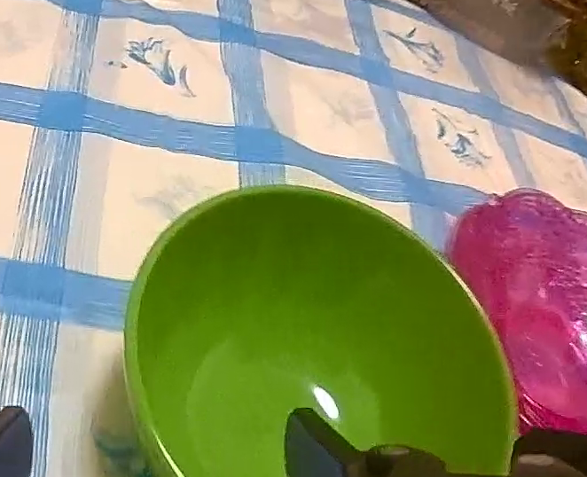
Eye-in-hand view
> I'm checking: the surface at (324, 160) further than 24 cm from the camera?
Yes
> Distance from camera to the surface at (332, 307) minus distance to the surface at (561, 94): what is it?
Roughly -35.0 cm
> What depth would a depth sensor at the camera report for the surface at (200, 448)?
Roughly 24.3 cm
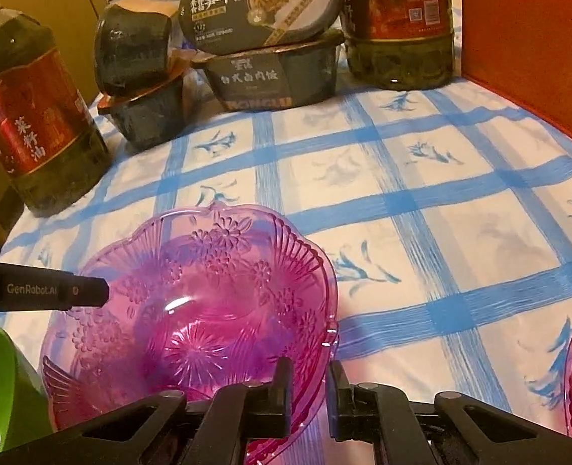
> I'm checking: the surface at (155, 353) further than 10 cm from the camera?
Yes
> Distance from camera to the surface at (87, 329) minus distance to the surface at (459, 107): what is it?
Roughly -20.4 cm
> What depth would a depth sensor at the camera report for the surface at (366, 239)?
Roughly 29.2 cm
